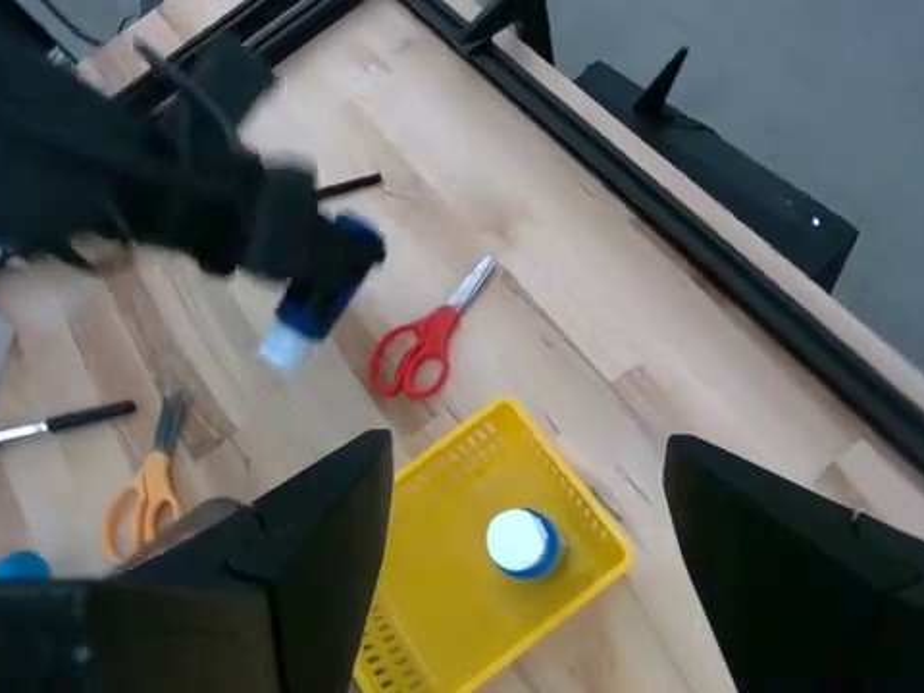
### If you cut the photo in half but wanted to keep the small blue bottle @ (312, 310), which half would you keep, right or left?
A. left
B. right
A

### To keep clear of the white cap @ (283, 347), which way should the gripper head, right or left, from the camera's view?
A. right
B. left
A

